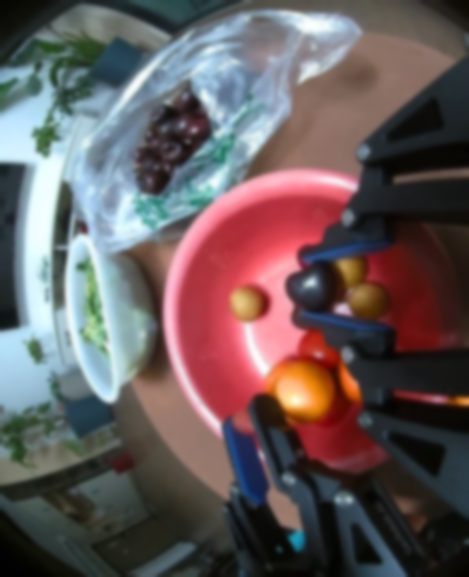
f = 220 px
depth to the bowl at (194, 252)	0.15 m
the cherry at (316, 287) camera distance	0.11 m
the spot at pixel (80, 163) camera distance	0.15 m
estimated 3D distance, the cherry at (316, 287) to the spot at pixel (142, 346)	0.22 m
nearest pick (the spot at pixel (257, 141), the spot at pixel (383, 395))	The spot at pixel (383, 395)
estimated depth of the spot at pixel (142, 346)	0.24 m
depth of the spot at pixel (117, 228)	0.18 m
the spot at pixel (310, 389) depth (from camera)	0.11 m
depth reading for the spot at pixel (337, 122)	0.13 m
